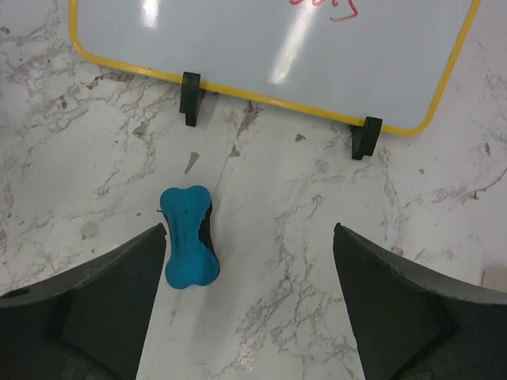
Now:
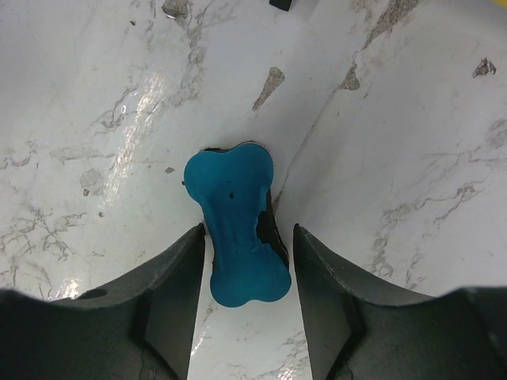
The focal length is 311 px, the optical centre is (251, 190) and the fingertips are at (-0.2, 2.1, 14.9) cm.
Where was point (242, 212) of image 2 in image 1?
[191, 222]
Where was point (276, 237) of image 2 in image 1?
[210, 239]
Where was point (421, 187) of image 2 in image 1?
[291, 200]
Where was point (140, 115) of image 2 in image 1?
[120, 186]
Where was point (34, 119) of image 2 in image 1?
[54, 198]
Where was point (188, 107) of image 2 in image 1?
[148, 177]
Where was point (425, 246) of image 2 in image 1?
[308, 236]
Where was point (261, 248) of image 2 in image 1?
[199, 245]
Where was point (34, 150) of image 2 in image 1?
[52, 215]
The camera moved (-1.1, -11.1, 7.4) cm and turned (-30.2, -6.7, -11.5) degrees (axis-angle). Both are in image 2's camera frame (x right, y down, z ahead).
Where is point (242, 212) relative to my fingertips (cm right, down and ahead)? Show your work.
Match in image 1: (191, 222)
Lens distortion: small
With the camera's turn undone = (191, 222) rotated by (30.2, 6.7, 11.5) degrees = (237, 41)
Parallax in y = 41 - 212 = -171 px
Pixels from centre = 41 - 190 = -149 px
Depth = (focal length * move down - pixels from centre * move ahead) / parallax = (311 * (-11.1) - (-149) * 7.4) / (-171) = (-3452.1 - (-1102.6)) / (-171) = -2349.5 / (-171) = 13.7 cm
Right of the camera = (x - centre x) * depth / focal length = (242 - 251) * 13.7 / 311 = -0.4 cm
Down from the camera = (y - centre y) * depth / focal length = (212 - 190) * 13.7 / 311 = 1.0 cm
Offset = (right, down, depth) - fingertips = (-0.4, 1.0, 13.7) - (-0.2, 2.1, 14.9) = (-0.2, -1.1, -1.2) cm
Would the fingertips close on that exact spot? maybe
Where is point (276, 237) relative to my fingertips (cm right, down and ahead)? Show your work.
Match in image 1: (210, 239)
Lens distortion: small
With the camera's turn undone = (210, 239) rotated by (30.2, 6.7, 11.5) degrees = (254, 64)
Parallax in y = 64 - 237 = -173 px
Pixels from centre = 64 - 190 = -126 px
Depth = (focal length * move down - pixels from centre * move ahead) / parallax = (311 * (-11.1) - (-126) * 7.4) / (-173) = (-3452.1 - (-932.4)) / (-173) = -2519.7 / (-173) = 14.6 cm
Right of the camera = (x - centre x) * depth / focal length = (276 - 251) * 14.6 / 311 = 1.2 cm
Down from the camera = (y - centre y) * depth / focal length = (237 - 190) * 14.6 / 311 = 2.2 cm
Offset = (right, down, depth) - fingertips = (1.2, 2.2, 14.6) - (-0.2, 2.1, 14.9) = (1.4, 0.1, -0.3) cm
Would the fingertips close on that exact spot? yes
